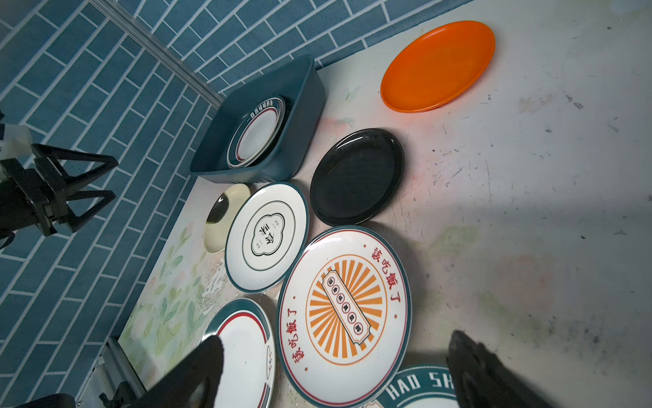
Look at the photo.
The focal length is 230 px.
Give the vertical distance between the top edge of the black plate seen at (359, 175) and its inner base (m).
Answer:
0.014 metres
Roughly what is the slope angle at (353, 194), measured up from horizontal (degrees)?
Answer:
6 degrees
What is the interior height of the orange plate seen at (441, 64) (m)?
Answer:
0.014 metres
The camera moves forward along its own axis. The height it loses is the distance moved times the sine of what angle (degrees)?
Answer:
44 degrees
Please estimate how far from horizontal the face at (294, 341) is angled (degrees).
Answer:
18 degrees
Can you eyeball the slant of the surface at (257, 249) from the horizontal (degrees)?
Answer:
5 degrees
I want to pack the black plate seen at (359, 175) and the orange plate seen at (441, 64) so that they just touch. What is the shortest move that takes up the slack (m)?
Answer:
0.035 metres
